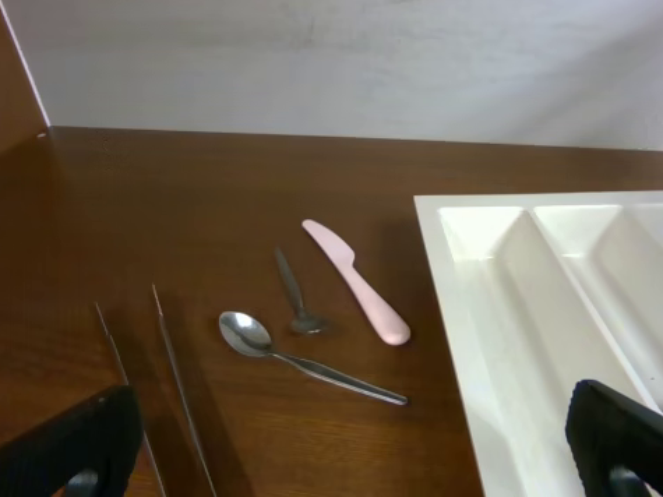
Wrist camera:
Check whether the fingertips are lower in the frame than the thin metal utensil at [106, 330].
Yes.
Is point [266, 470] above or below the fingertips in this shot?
Below.
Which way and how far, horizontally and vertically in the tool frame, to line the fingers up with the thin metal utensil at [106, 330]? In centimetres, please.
Left: 18.7 cm and down: 13.1 cm.
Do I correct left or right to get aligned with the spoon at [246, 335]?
Left.
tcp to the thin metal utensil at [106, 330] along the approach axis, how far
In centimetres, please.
20.3 cm.
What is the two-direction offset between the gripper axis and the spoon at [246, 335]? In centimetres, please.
Left: 8.0 cm and down: 13.0 cm.
